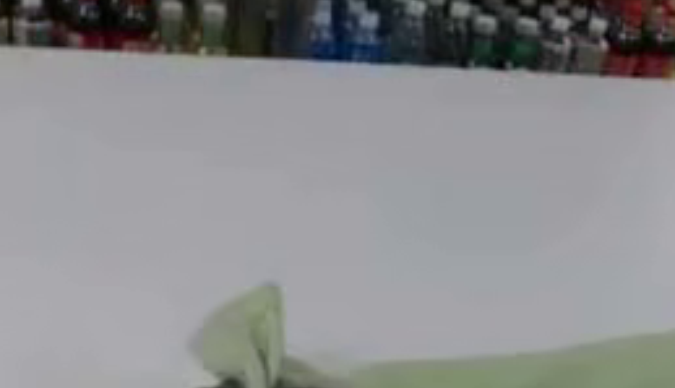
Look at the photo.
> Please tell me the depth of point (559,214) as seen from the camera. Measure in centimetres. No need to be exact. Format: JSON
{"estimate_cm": 46}
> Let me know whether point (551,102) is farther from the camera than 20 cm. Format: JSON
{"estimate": true}
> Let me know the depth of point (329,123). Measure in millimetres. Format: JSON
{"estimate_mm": 504}
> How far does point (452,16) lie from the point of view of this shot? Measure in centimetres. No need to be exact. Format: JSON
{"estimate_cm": 151}
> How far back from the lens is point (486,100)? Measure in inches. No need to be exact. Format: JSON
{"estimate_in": 23}
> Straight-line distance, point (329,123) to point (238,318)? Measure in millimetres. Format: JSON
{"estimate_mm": 207}
